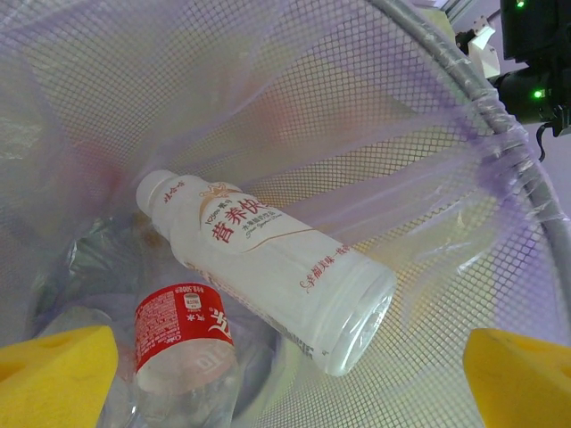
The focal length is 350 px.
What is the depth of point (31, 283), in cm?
29.9
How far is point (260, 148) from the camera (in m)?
0.244
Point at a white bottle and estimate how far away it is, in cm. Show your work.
Position in the image: (259, 267)
Edges: (236, 298), (282, 212)
Span in the image = sqrt((282 - 236)^2 + (298 - 212)^2) = 98 px
Physical span ≈ 6.0 cm
Depth = focal length * physical span / span in the image = 350 * 6.0 / 98 = 21.4 cm
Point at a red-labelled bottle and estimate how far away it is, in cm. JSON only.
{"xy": [183, 343], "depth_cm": 20.7}
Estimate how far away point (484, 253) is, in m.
0.166
